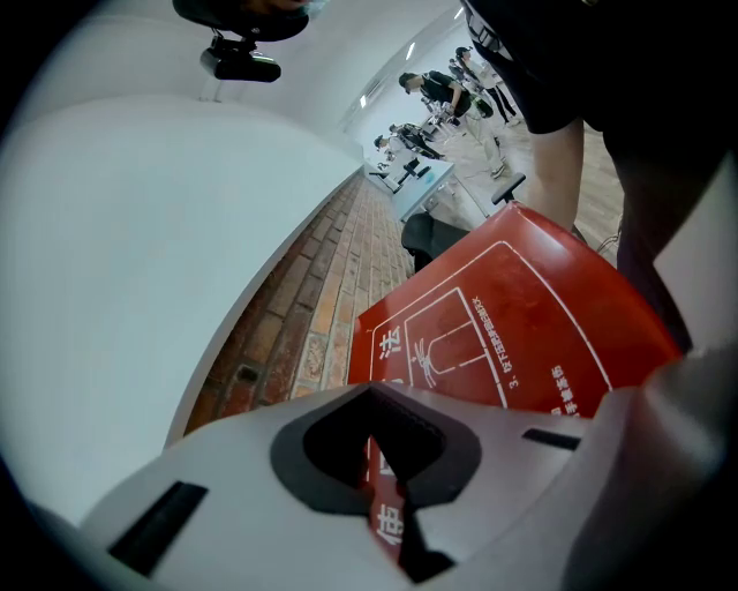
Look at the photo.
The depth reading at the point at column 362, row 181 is 2.038 m.
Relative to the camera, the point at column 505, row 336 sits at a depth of 0.067 m.
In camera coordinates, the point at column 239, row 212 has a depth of 0.286 m.
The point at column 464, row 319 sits 0.106 m from the camera.
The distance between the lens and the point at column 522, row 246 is 0.076 m.
